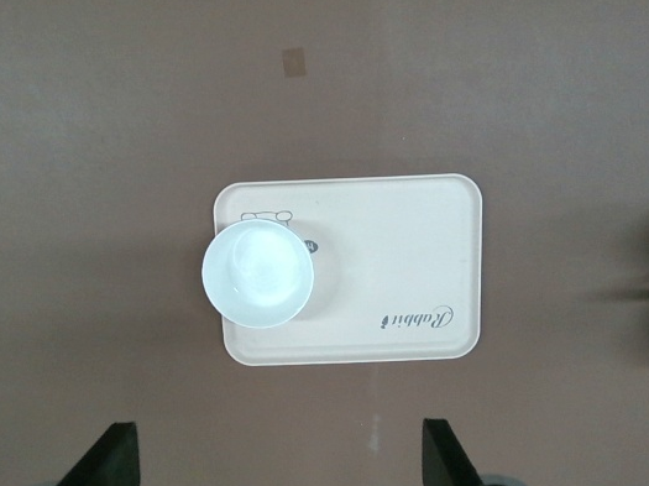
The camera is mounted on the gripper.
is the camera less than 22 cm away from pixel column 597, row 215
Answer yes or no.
No
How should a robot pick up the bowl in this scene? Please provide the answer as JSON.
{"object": "bowl", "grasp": "pinch the rim from above", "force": "gentle", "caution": "keep the bowl level while lifting"}
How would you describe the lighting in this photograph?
Somewhat dim, with soft shadows
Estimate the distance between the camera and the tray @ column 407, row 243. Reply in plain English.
56.2 cm or so.
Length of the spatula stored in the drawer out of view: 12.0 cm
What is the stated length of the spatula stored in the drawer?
The stated length of the spatula is 12.0 cm.
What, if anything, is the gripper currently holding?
Nothing; the gripper is empty
